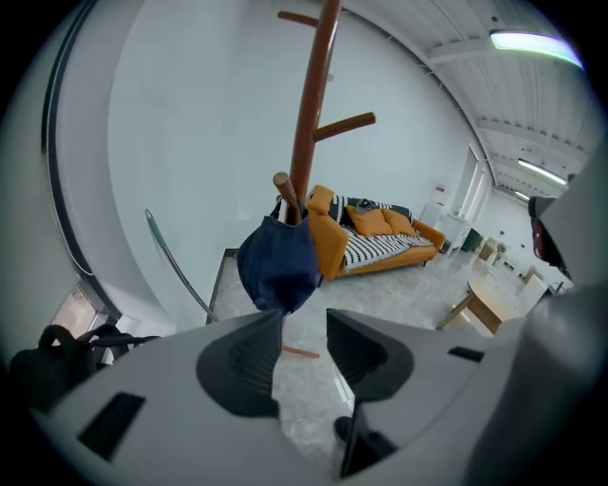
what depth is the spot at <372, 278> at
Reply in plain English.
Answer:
The estimated depth of the spot at <372, 278> from the camera is 50.6 inches.
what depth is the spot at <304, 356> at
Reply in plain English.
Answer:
The estimated depth of the spot at <304, 356> from the camera is 26.1 inches.
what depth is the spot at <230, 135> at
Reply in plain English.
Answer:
The estimated depth of the spot at <230, 135> from the camera is 31.3 inches.
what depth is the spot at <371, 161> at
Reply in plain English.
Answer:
The estimated depth of the spot at <371, 161> from the camera is 48.7 inches.
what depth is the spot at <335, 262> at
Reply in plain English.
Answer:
The estimated depth of the spot at <335, 262> from the camera is 40.3 inches.
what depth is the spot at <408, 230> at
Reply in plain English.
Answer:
The estimated depth of the spot at <408, 230> from the camera is 57.5 inches.
